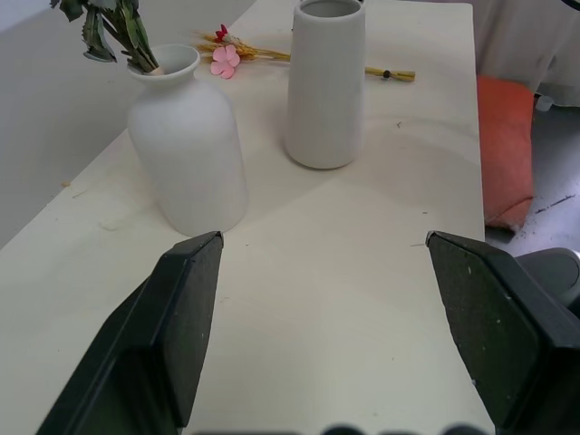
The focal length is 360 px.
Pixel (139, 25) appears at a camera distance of 21 cm.
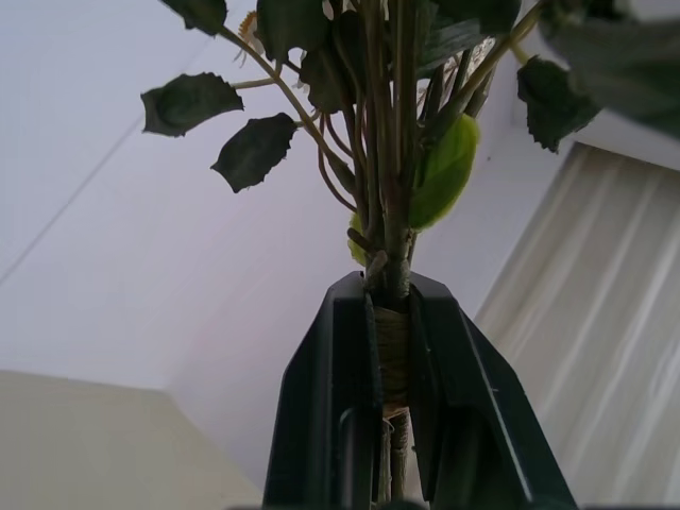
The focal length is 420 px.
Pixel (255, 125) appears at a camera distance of 13 cm.
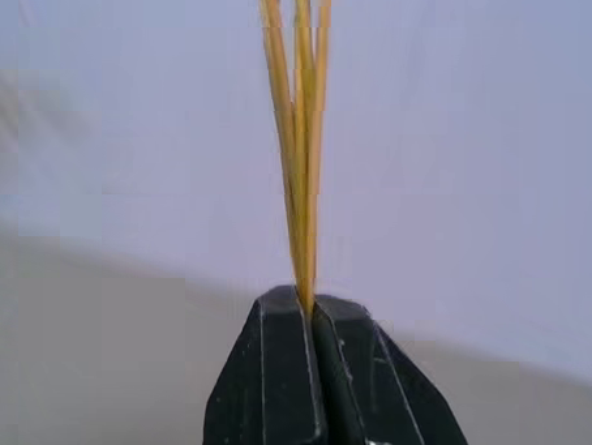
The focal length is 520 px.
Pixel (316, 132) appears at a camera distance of 8 cm.
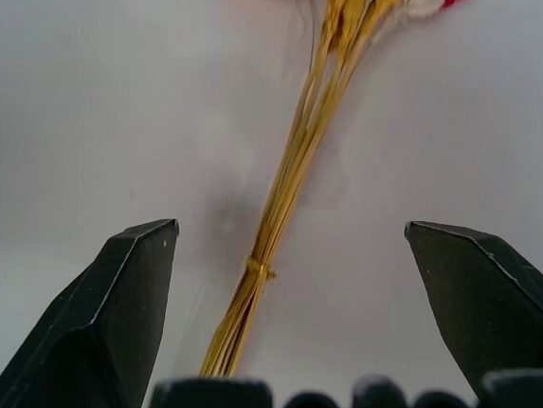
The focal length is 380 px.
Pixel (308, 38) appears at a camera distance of 15 cm.
